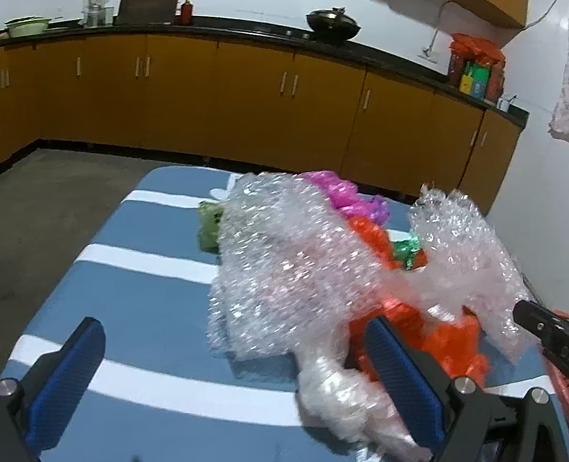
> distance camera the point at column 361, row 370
About 210mm.
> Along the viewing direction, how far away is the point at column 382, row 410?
About 172mm.
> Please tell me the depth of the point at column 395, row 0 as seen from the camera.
About 1646mm.
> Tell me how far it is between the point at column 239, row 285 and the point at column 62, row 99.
About 1881mm.
